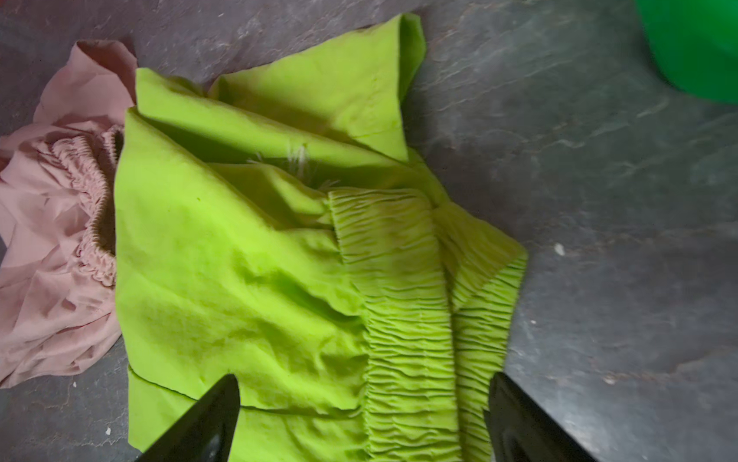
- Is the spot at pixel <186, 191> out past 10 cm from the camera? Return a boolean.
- True
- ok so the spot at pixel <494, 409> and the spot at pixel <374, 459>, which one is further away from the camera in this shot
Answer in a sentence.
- My answer is the spot at pixel <374, 459>.
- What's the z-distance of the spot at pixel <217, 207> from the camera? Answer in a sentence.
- The camera is 17.1 cm from the spot at pixel <217, 207>.
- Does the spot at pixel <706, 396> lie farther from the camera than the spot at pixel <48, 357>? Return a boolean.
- False
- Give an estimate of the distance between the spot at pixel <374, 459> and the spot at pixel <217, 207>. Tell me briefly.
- Looks like 15.7 cm.
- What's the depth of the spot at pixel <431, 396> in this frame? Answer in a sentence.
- Its depth is about 16.0 cm.
